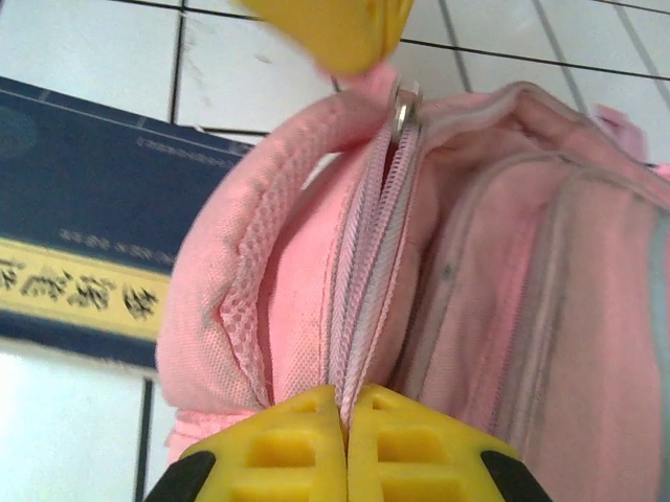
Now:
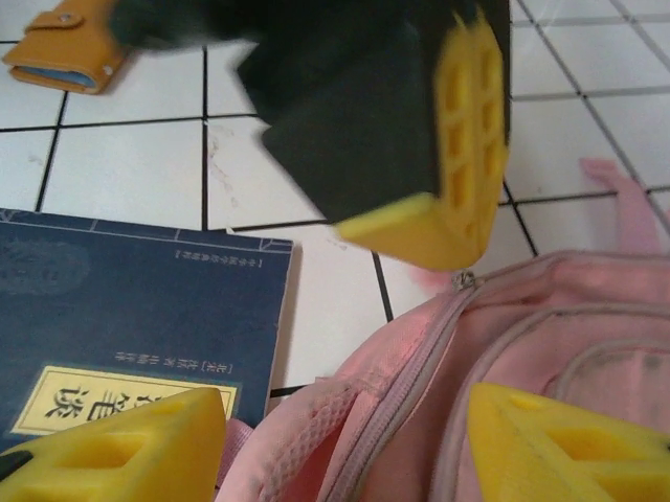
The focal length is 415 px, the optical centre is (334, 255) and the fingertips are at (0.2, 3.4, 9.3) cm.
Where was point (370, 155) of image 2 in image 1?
out of view
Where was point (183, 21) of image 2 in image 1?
out of view
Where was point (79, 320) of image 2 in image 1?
[19, 191]
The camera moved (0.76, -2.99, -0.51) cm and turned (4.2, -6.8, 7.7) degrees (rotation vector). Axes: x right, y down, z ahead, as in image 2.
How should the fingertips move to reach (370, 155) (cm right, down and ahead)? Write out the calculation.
Same point in image 1: out of view, so can't triangulate
Depth by eye ≈ 9.6 cm
Right of the camera = (x − centre x) × depth ÷ focal length = (370 − 334) × 9.6 ÷ 415 = 0.8 cm
Down from the camera = (y − centre y) × depth ÷ focal length = (155 − 255) × 9.6 ÷ 415 = -2.3 cm
From the fingertips = (right, down, depth) − fingertips = (0.8, -2.3, 9.6) − (0.2, 3.4, 9.3) = (0.6, -5.7, 0.3) cm
Between the fingers? no
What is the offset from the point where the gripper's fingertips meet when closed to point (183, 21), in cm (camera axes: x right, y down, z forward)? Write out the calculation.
Same point in image 1: out of view, so can't triangulate
Depth by eye ≈ 8.3 cm
Right of the camera = (x − centre x) × depth ÷ focal length = (183 − 334) × 8.3 ÷ 415 = -3.0 cm
Down from the camera = (y − centre y) × depth ÷ focal length = (21 − 255) × 8.3 ÷ 415 = -4.7 cm
From the fingertips = (right, down, depth) − fingertips = (-3.0, -4.7, 8.3) − (0.2, 3.4, 9.3) = (-3.2, -8.1, -1.0) cm
Between the fingers? no
